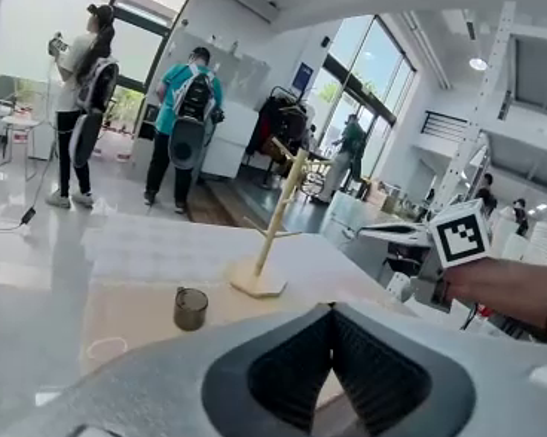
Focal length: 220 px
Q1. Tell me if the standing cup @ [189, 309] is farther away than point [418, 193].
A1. No

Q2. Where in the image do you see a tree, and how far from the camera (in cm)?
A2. [274, 219], 53 centimeters

